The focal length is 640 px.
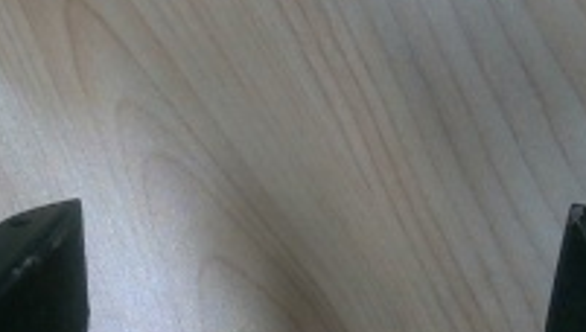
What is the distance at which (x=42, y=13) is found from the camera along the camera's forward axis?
16.1 centimetres

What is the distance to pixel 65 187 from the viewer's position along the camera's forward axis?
0.519 feet

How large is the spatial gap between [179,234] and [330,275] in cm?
3.9

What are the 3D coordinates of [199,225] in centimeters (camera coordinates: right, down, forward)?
(-2.4, 1.5, 15.8)

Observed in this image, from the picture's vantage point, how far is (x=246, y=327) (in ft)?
0.514

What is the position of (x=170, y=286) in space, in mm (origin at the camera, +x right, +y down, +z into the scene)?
(-31, 31, 157)

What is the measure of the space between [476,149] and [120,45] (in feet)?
0.304

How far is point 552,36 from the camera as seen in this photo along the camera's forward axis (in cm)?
16.2

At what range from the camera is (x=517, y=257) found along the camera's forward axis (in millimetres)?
159

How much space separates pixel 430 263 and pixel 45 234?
0.102 metres

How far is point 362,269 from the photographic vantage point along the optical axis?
158 mm

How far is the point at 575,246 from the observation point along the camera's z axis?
0.305ft

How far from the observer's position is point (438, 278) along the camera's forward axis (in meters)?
0.158

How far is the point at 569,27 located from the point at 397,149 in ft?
0.169

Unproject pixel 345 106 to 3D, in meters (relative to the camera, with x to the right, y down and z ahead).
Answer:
(0.013, -0.015, 0.160)

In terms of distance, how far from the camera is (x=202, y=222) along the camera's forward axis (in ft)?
0.519

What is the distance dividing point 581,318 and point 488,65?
84mm

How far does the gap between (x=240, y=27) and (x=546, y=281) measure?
0.099 meters
